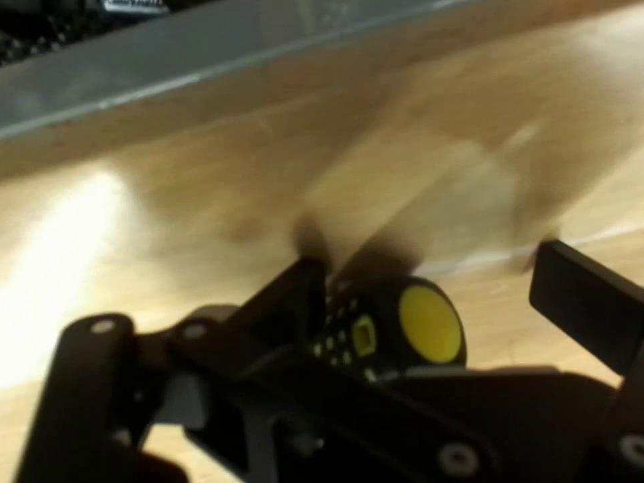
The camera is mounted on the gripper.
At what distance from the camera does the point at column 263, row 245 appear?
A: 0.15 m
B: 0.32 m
A
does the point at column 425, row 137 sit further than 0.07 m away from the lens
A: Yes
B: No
A
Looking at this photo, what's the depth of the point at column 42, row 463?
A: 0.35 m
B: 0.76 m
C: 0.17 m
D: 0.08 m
D
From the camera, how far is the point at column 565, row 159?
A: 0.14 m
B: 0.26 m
A
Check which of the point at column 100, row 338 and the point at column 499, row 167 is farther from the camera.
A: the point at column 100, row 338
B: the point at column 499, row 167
B
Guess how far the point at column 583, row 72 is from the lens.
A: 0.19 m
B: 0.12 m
B
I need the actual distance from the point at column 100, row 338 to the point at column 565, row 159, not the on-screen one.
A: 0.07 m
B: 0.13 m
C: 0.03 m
B
